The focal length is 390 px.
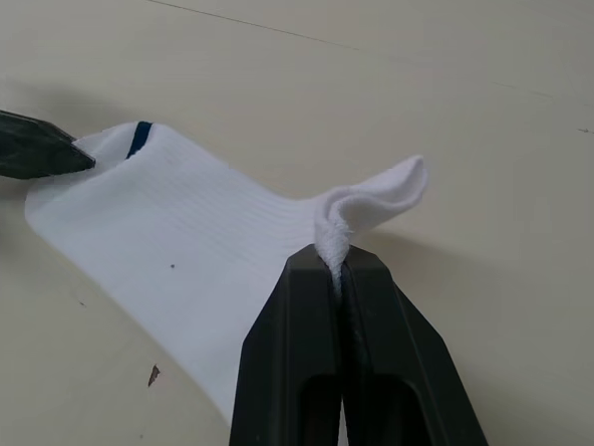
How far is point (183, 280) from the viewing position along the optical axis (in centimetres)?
15.4

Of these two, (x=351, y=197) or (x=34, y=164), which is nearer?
(x=351, y=197)

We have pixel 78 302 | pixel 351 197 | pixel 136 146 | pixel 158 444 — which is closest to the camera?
pixel 351 197

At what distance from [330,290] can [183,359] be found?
89mm

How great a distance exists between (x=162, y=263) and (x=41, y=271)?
5.6cm

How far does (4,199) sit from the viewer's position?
0.648 ft

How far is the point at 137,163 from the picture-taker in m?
0.185

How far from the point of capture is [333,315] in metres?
0.066

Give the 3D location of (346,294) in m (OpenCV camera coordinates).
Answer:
(0.009, 0.013, 0.073)

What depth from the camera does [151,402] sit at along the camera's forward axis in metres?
0.131

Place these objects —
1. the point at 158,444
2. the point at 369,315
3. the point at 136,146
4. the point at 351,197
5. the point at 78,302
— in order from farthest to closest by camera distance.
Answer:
the point at 136,146 → the point at 78,302 → the point at 158,444 → the point at 351,197 → the point at 369,315

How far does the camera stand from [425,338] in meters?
0.065

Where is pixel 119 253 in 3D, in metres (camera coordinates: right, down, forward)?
(-0.076, 0.013, 0.168)

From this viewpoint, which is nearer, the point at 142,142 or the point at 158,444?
the point at 158,444

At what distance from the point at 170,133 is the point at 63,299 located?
0.095m

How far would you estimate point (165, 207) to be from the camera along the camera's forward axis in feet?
0.567

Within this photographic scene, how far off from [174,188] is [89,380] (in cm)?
8.3

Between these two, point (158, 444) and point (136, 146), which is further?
point (136, 146)

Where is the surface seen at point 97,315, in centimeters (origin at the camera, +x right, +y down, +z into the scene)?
(-7.8, 3.6, 15.2)

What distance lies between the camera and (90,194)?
0.187m

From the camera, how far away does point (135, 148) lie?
20.1 centimetres

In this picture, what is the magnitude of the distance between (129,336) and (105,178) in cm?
8.3

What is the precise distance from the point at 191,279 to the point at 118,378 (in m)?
0.042
